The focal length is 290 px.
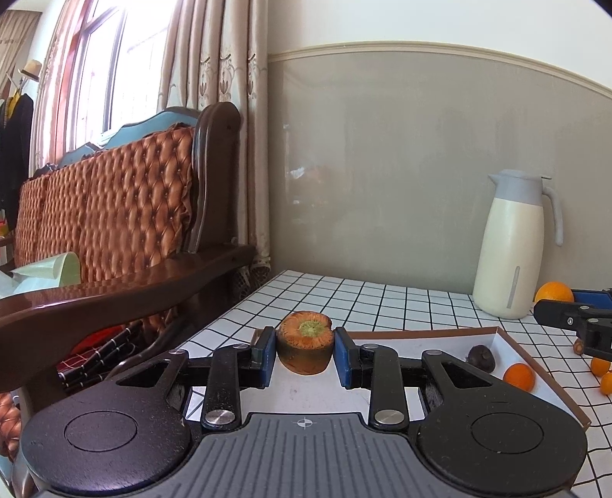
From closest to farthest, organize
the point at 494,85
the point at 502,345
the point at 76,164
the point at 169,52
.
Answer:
the point at 502,345
the point at 494,85
the point at 169,52
the point at 76,164

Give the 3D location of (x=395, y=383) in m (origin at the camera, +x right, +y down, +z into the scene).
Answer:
(0.026, 0.039, 0.075)

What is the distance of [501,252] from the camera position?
43.0 centimetres

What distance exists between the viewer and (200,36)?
0.597m

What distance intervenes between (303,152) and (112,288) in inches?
19.91

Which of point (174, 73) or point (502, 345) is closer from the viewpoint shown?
point (502, 345)

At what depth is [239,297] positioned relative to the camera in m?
0.697

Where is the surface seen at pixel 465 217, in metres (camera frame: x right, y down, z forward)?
(0.349, -0.073, 0.561)

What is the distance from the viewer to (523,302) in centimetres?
41.9

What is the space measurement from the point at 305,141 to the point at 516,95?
52.5cm

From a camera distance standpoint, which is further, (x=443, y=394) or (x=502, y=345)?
(x=502, y=345)

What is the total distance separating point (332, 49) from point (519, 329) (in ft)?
2.369

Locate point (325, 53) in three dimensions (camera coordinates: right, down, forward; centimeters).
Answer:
(4.8, -47.9, 58.7)

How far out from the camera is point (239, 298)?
0.696 meters

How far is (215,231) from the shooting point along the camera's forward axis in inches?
23.95

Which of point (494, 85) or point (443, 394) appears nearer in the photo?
point (443, 394)

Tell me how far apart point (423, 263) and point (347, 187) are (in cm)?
24.3

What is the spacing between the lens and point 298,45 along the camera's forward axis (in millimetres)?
618

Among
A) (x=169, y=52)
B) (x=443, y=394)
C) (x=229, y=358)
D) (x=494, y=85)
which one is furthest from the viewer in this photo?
(x=169, y=52)

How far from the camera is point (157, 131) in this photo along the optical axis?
0.625m

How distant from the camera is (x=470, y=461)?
0.039 meters

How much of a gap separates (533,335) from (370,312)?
0.311 metres

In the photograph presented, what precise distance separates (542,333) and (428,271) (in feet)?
0.978
